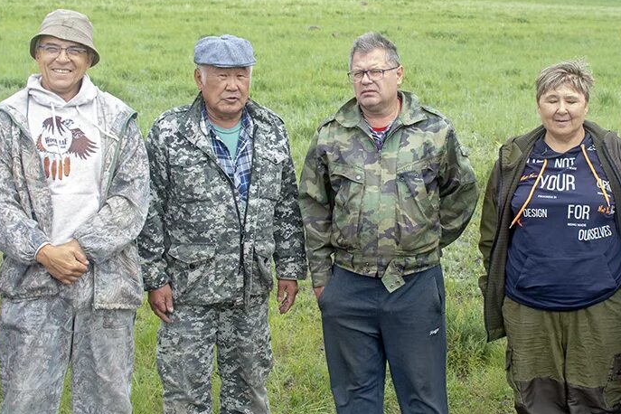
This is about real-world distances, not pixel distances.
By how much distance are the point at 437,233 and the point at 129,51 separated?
49.9 ft

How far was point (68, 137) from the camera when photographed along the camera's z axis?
3.94 m

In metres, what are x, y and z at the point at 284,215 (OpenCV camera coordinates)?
(-0.12, 0.04, 4.45)

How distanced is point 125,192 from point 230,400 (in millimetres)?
1226

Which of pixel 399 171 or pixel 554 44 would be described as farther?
pixel 554 44

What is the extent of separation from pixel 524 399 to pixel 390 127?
52.3 inches

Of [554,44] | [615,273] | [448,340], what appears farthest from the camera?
[554,44]

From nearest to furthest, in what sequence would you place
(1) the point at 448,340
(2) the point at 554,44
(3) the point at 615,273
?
1. (3) the point at 615,273
2. (1) the point at 448,340
3. (2) the point at 554,44

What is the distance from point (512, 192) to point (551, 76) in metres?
0.54

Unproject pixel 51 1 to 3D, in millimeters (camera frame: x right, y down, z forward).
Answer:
(-7533, -6052, 28196)

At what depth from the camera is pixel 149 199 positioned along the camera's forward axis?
4.12m

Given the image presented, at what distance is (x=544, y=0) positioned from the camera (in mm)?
59706

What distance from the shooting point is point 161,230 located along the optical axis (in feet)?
14.1

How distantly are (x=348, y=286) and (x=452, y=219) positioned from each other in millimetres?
582

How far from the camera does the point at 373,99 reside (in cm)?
406

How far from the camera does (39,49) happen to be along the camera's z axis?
3.92m

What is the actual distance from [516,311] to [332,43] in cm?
1777

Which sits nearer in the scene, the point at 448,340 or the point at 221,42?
the point at 221,42

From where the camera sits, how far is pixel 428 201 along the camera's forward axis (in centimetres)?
415

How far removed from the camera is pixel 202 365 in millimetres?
4405

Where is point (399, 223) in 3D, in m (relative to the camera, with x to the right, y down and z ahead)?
(0.40, 0.07, 4.11)

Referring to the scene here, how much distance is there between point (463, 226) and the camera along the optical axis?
14.2 ft
